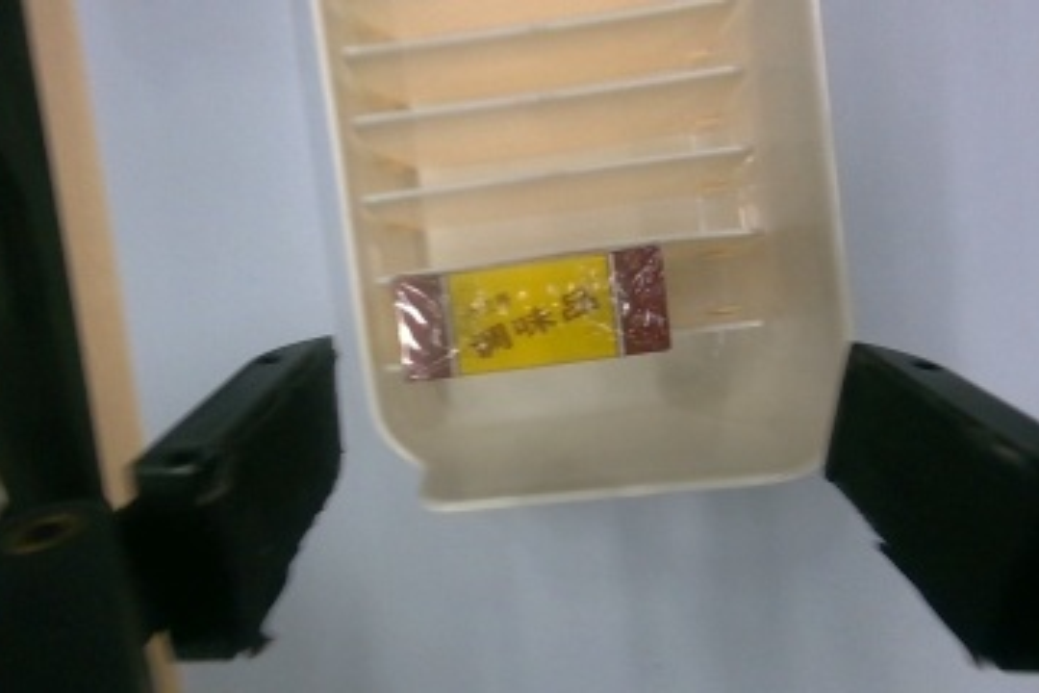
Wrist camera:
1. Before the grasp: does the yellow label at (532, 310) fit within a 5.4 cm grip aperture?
yes
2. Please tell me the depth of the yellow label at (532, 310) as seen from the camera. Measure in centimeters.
Roughly 13.4 cm.
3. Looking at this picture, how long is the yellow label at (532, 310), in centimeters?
It's about 3.4 cm long.
